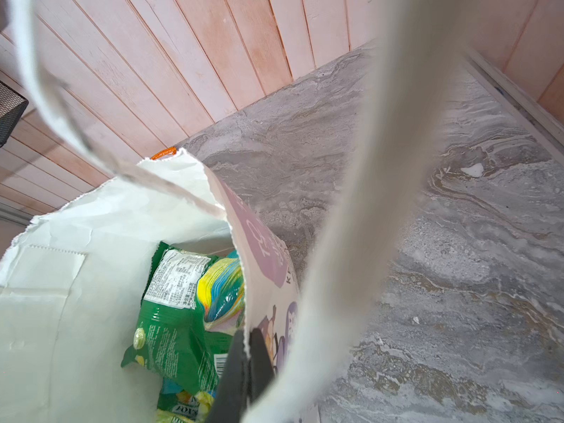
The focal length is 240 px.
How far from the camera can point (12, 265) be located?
15.6cm

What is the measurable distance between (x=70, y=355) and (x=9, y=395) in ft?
0.127

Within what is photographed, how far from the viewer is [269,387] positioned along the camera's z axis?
6.5cm

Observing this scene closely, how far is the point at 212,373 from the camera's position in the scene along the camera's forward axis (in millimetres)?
194

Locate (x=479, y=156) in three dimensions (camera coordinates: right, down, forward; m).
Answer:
(0.252, -0.067, 0.346)

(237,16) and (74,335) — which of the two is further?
(237,16)

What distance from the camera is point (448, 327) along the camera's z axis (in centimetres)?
28.7

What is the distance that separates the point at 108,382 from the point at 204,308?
0.348 feet

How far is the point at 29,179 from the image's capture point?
56.3 centimetres

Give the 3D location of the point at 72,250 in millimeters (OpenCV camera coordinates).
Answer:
(-185, 32, 184)

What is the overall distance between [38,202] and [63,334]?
74.3 centimetres

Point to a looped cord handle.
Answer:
(364, 220)

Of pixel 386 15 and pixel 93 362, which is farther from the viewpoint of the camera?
pixel 386 15

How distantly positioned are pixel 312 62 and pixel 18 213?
36.25 inches

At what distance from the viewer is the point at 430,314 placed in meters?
0.296

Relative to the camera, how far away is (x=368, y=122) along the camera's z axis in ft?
1.338

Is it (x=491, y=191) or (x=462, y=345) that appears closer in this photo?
(x=462, y=345)

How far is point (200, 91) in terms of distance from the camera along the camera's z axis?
49.4cm
